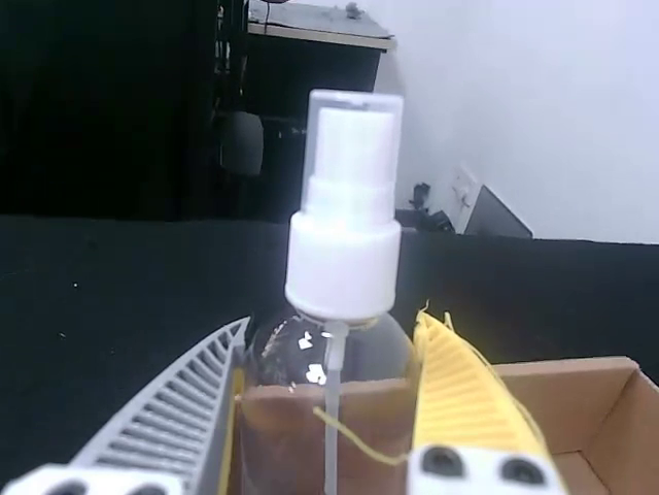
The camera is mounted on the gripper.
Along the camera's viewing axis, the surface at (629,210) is 872 millimetres out.
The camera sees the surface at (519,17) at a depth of 1193 millimetres.
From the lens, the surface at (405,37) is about 1522 millimetres away.
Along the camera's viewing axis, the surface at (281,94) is 1416 millimetres out.
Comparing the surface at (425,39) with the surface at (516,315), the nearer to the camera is the surface at (516,315).
